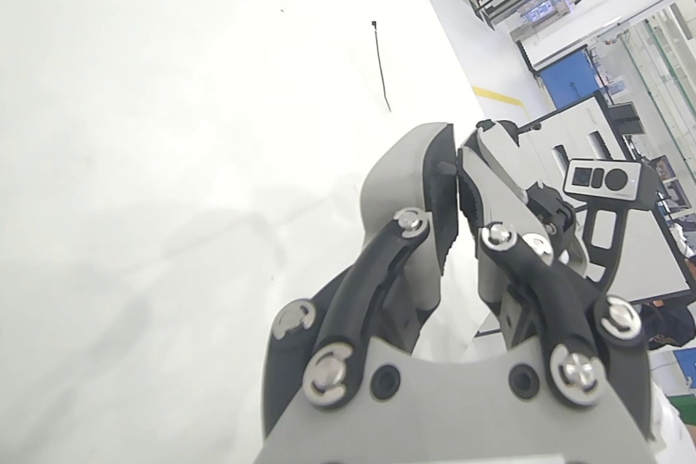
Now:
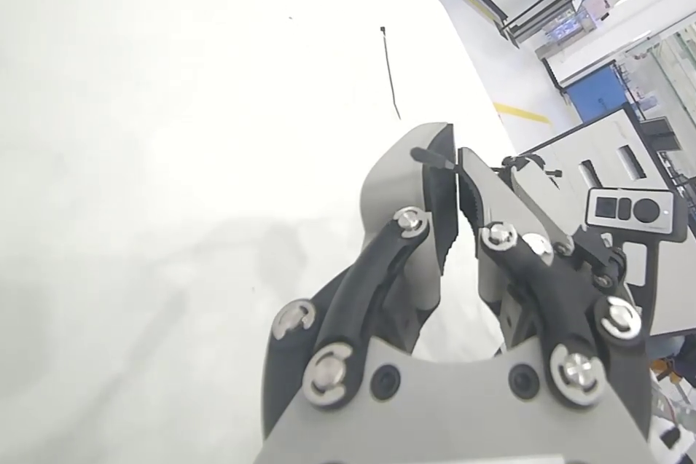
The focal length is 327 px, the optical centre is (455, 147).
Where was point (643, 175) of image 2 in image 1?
[609, 158]
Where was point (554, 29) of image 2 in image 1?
[529, 11]
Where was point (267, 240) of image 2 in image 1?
[275, 233]
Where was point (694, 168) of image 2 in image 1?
[655, 150]
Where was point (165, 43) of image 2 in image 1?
[161, 39]
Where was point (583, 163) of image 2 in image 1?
[556, 148]
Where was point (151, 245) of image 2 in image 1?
[171, 243]
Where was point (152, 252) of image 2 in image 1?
[172, 250]
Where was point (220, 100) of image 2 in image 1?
[219, 97]
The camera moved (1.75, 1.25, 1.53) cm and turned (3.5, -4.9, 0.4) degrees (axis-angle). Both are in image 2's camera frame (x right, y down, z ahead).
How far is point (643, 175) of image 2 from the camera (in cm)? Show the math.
In image 1: (609, 158)
Lens distortion: small
With the camera's turn undone = (609, 158) rotated by (-3.5, 4.9, -0.4) degrees = (646, 178)
Parallax in x = 646 − 643 = 3 px, too small to triangulate
Depth ≈ 96.4 cm
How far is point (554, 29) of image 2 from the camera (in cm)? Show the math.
In image 1: (529, 11)
Lens distortion: small
With the camera's turn undone = (529, 11) rotated by (-3.5, 4.9, -0.4) degrees = (556, 30)
Parallax in x = 556 − 554 = 2 px, too small to triangulate
Depth ≈ 415.1 cm
